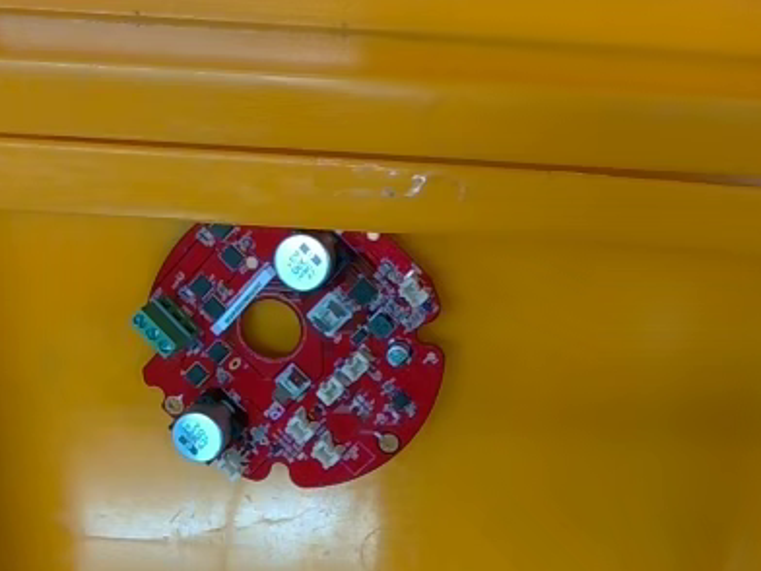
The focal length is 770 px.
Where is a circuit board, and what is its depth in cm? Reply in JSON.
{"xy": [360, 375], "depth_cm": 23.0}
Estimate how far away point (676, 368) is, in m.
0.244
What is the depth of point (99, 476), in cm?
26.3
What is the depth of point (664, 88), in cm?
15.8
